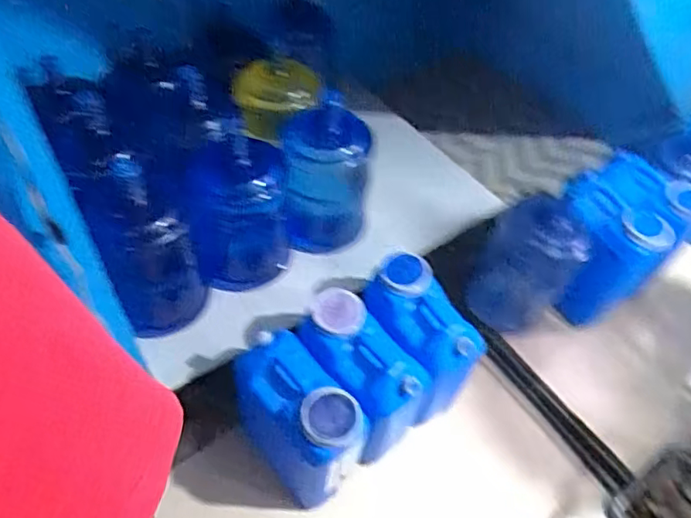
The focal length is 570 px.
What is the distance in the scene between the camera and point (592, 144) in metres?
2.080

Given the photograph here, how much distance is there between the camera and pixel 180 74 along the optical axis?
4.672ft

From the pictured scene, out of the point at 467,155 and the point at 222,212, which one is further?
the point at 467,155

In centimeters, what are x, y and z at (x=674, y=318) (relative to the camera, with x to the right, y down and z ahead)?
(108.5, 19.8, 189.3)

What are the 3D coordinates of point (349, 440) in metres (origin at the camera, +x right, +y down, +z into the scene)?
(0.008, 0.362, 1.147)

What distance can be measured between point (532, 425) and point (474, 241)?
52.9 centimetres

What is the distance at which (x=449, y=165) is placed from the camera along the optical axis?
2.000 metres

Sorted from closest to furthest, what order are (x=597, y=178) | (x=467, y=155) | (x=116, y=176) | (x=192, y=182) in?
(x=116, y=176) → (x=192, y=182) → (x=597, y=178) → (x=467, y=155)

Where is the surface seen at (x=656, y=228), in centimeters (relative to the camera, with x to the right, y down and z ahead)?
(85.4, -8.4, 157.6)

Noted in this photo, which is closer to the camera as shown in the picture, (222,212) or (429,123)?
(222,212)

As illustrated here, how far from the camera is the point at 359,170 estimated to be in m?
1.478

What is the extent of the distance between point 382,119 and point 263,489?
1.259 metres

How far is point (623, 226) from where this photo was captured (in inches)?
59.04

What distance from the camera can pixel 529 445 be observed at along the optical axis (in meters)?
1.517

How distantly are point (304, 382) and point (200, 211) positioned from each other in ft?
1.712

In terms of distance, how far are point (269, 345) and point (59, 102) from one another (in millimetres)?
757

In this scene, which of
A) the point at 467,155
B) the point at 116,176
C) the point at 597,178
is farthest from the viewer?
the point at 467,155

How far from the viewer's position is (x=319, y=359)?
4.349 feet

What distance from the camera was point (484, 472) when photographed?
1.567m

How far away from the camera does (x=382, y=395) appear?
1.282 m

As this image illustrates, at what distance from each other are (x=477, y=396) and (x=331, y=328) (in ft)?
1.695

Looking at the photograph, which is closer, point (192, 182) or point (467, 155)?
point (192, 182)

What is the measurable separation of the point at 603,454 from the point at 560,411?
0.147m
